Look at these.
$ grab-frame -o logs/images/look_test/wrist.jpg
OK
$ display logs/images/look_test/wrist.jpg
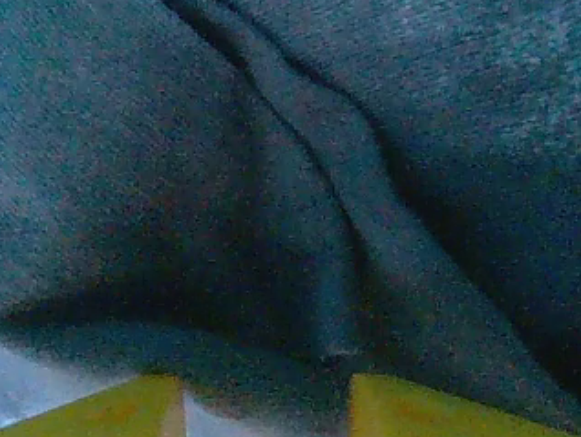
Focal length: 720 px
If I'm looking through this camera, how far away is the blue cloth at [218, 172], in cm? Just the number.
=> 9.1
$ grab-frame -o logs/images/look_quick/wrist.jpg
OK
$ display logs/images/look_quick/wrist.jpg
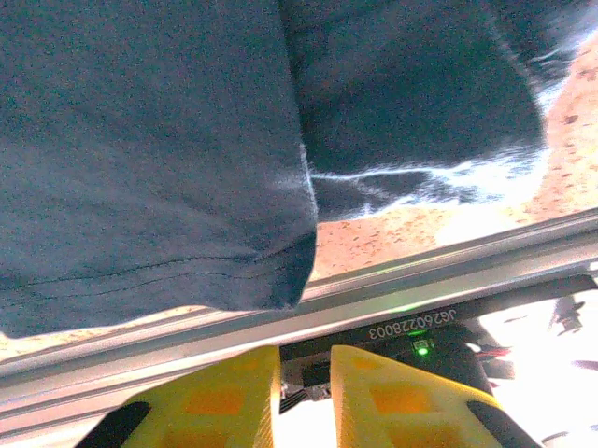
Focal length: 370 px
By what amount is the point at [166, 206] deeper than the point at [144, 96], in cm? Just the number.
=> 2.5
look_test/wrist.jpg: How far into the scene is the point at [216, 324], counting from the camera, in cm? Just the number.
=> 10.2
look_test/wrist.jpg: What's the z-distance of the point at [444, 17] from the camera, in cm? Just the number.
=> 7.3
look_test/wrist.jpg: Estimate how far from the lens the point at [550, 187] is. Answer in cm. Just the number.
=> 7.9
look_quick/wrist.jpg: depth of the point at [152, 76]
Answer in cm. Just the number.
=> 8.9
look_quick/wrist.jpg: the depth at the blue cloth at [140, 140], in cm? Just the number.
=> 9.8
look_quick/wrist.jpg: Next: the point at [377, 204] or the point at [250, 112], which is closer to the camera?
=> point at [250, 112]
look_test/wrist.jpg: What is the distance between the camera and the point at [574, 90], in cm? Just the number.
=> 7.1
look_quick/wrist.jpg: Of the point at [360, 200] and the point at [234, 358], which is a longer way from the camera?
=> point at [360, 200]
